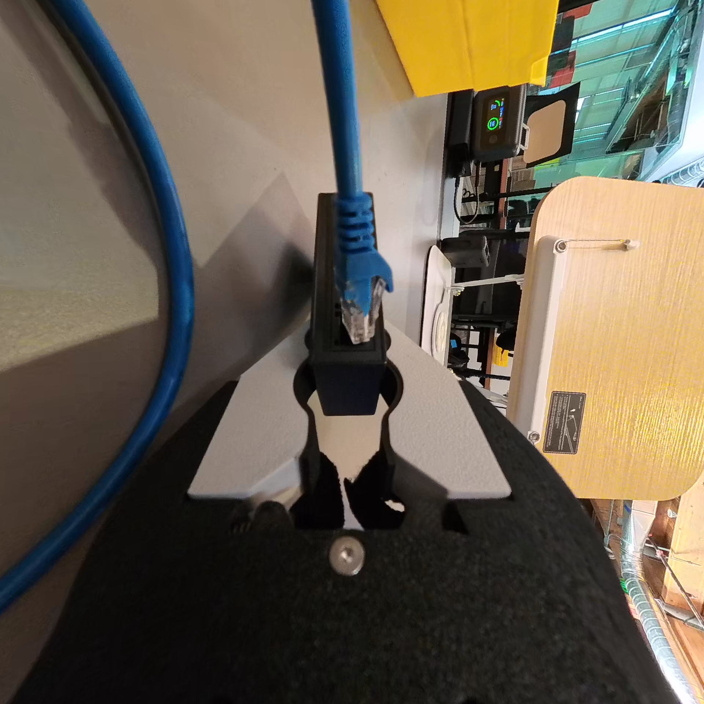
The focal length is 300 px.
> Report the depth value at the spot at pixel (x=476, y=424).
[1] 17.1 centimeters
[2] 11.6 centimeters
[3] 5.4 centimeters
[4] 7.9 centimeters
4
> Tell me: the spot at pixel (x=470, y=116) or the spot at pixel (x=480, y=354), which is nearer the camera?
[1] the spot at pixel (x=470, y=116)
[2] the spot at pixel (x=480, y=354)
1
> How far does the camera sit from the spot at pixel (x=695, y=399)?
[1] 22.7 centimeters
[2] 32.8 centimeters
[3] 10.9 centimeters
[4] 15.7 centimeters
2
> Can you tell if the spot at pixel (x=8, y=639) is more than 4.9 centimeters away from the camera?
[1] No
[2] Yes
2
